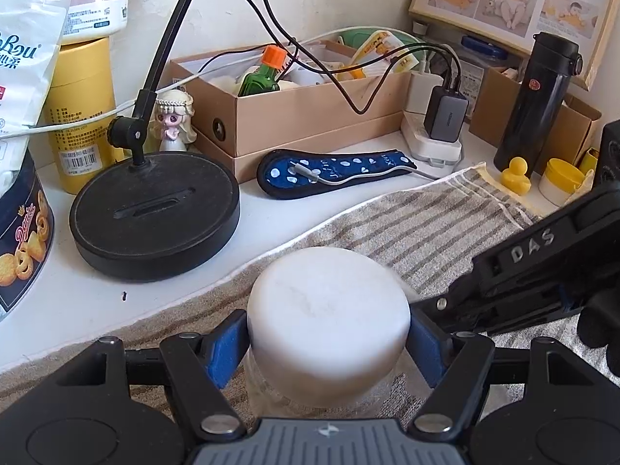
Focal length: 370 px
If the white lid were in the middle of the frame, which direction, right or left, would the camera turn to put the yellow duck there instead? right
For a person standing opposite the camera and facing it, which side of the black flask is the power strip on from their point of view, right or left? right
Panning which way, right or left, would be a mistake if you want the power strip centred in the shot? left
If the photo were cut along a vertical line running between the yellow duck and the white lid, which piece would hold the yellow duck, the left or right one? right
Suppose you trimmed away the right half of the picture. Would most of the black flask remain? no
